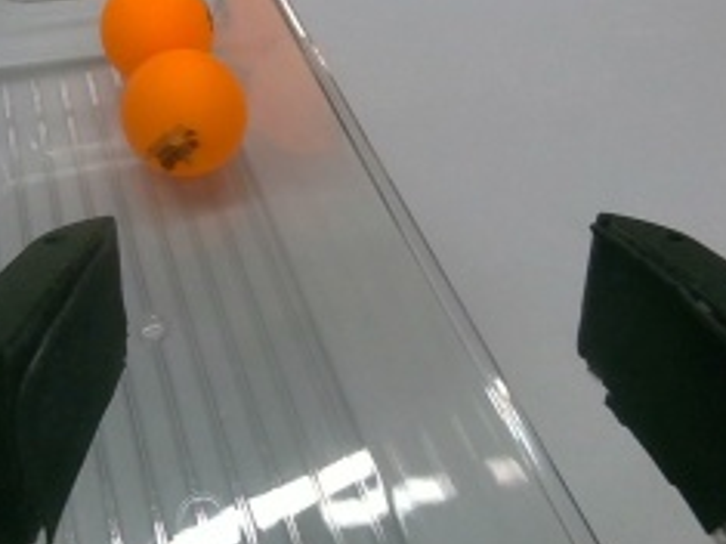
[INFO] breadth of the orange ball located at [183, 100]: 0.038 meters
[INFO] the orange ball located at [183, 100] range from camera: 0.200 meters
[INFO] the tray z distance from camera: 0.179 meters
